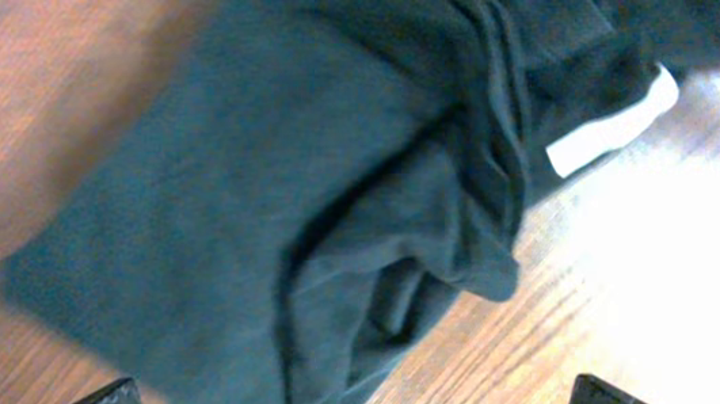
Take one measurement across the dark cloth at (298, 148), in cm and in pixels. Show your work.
Physical span ≈ 14.8 cm
Opposite edges: (190, 57), (465, 289)
Span in the image = √((465 − 190)² + (289 − 57)²) = 360 px
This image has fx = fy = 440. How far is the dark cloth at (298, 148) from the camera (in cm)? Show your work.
Distance = focal length × physical span ÷ span in the image = 440 × 14.8 ÷ 360 = 18.1 cm
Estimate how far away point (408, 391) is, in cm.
24.1
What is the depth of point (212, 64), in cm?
17.0
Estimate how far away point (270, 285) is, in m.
0.189
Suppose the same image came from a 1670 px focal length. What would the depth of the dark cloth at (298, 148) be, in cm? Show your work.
Distance = focal length × physical span ÷ span in the image = 1670 × 14.8 ÷ 360 = 68.7 cm
